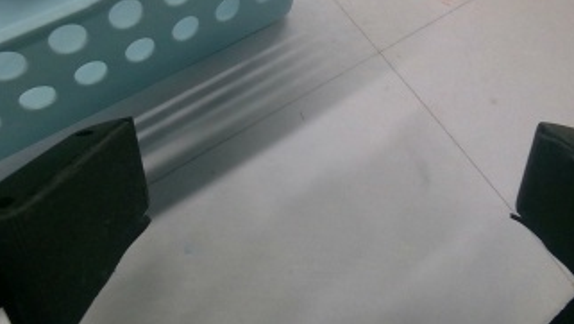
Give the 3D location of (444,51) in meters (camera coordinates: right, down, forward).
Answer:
(0.063, -0.044, 0.152)

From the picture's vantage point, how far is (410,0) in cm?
16.0

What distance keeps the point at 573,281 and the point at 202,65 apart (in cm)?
14.7

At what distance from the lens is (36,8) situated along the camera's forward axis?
141 millimetres

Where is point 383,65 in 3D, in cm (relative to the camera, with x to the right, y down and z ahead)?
(3.7, -3.7, 14.7)

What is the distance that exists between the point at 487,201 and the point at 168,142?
11.0 cm

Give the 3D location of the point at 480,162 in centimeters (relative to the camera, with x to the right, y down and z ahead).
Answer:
(6.9, 0.0, 13.6)

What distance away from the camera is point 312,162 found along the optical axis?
131 mm

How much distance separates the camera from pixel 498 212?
0.424 feet

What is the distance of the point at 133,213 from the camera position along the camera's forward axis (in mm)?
83

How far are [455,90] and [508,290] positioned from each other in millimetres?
74

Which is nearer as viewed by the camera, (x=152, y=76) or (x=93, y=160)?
(x=93, y=160)

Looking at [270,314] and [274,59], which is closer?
[270,314]

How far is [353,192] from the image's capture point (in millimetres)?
128

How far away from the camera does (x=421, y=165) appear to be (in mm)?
133

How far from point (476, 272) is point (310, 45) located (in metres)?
0.099

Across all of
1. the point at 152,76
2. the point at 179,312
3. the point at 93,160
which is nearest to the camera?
the point at 93,160

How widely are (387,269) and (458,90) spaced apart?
75 mm

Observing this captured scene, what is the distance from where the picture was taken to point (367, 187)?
129 millimetres

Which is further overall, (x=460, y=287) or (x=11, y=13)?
(x=11, y=13)

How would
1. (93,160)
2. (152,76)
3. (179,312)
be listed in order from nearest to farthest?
(93,160) → (179,312) → (152,76)

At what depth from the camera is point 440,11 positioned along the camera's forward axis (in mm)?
160

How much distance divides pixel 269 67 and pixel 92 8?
0.063 meters
